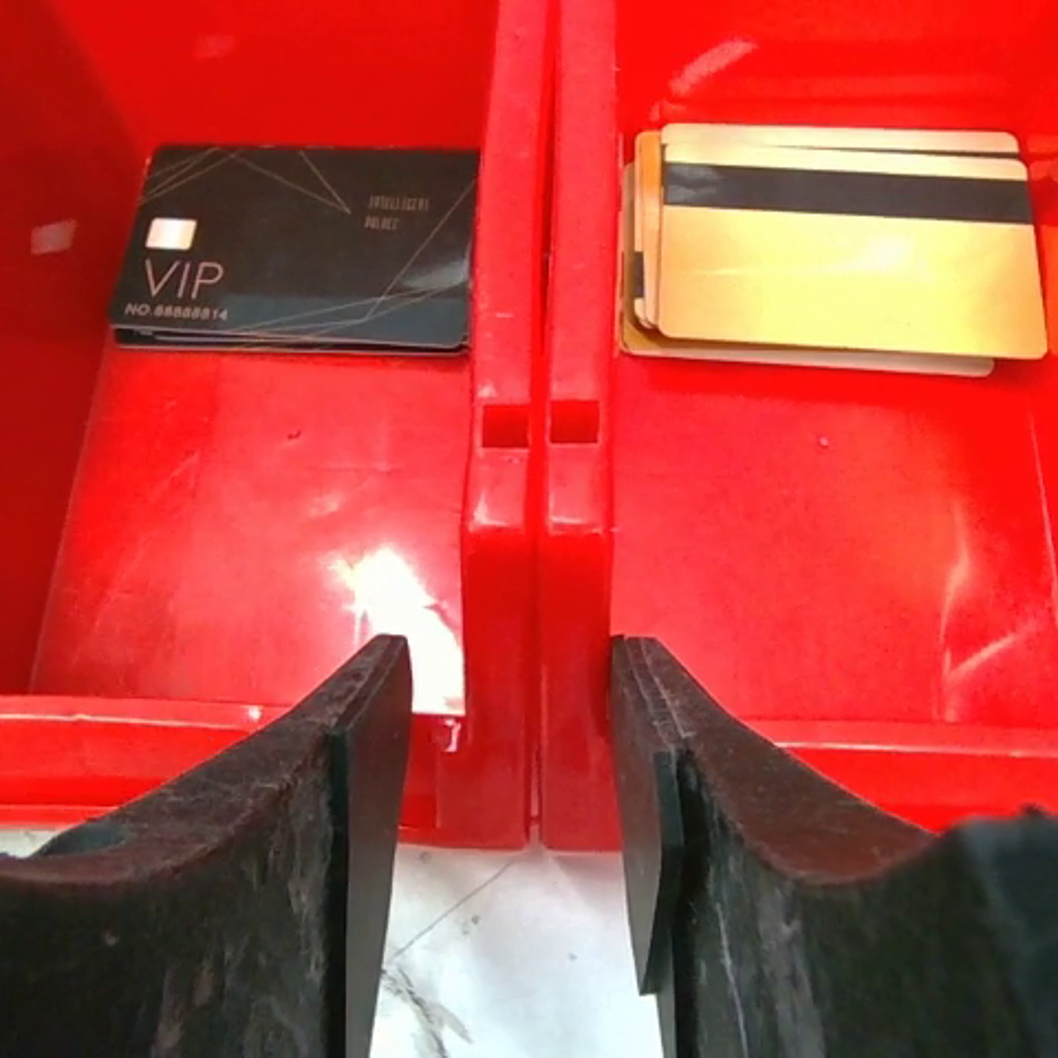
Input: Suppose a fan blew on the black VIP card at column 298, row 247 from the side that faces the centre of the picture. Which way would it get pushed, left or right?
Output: left
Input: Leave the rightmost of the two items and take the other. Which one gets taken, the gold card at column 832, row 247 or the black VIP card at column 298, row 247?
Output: the black VIP card
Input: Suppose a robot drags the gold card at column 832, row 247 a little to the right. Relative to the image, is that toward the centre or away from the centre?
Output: away from the centre
